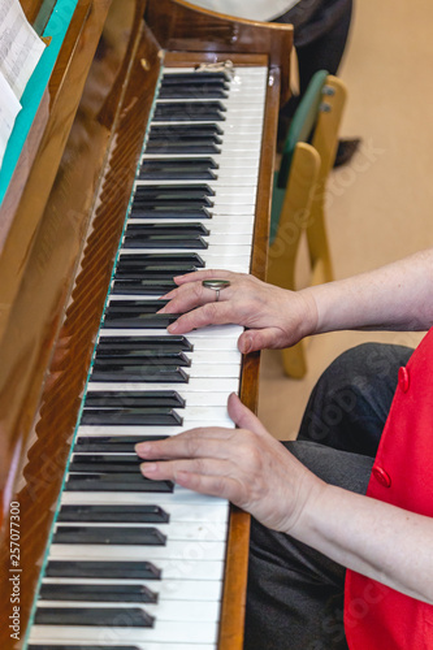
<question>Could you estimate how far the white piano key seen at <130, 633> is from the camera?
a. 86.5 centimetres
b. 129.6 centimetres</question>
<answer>a.</answer>
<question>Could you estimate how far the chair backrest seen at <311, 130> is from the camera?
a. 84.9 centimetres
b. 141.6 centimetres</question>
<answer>b.</answer>
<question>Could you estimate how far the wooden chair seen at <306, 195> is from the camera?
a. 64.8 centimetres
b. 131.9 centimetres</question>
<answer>b.</answer>
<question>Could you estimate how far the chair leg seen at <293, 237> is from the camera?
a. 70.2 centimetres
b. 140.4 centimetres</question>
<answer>b.</answer>
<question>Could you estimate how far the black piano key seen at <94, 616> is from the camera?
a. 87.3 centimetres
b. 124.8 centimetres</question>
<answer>a.</answer>
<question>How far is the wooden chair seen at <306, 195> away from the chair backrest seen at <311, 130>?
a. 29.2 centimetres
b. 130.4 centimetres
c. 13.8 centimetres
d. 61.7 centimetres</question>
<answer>c.</answer>
